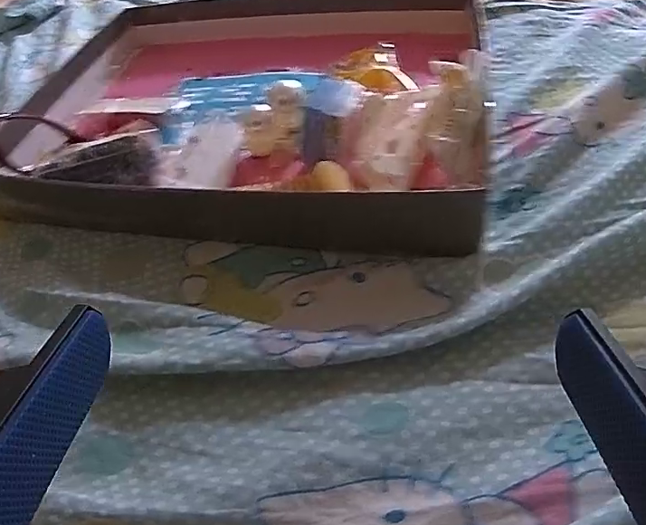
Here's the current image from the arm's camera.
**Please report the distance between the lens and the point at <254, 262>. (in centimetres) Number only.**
27.2

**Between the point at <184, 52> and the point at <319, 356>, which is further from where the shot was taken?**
point at <184, 52>

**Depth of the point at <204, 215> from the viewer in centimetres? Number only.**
26.4

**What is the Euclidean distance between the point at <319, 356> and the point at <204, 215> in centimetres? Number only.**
9.5

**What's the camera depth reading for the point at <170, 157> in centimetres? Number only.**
31.3

